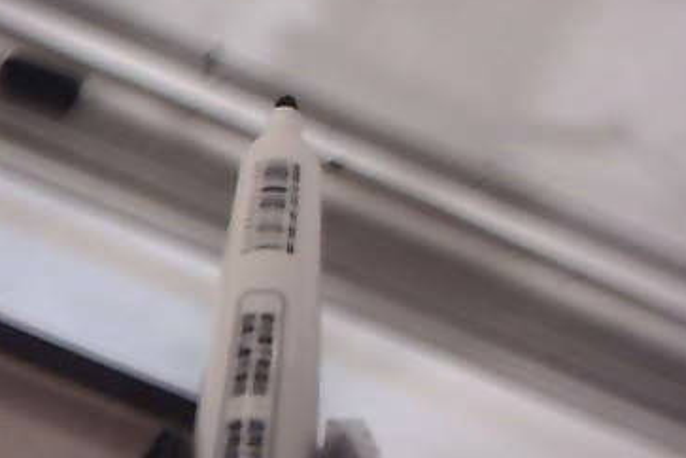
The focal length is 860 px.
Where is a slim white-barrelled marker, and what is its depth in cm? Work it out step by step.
Location: (261, 317)
Opposite edges: (214, 338), (319, 346)
Apparent size = √((319 - 214)² + (346 - 338)²) = 105 px
Physical size ≈ 1.4 cm
Depth = focal length · physical size / apparent size = 860 · 1.4 / 105 = 11.5 cm
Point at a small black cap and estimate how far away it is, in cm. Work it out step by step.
Location: (36, 80)
Opposite edges: (31, 107), (46, 63)
Apparent size = √((46 - 31)² + (107 - 63)²) = 46 px
Physical size ≈ 2.1 cm
Depth = focal length · physical size / apparent size = 860 · 2.1 / 46 = 39.3 cm
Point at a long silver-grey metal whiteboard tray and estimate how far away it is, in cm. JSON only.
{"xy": [505, 277], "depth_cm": 39.9}
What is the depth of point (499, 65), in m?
0.342
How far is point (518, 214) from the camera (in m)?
0.398
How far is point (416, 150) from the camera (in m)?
0.387
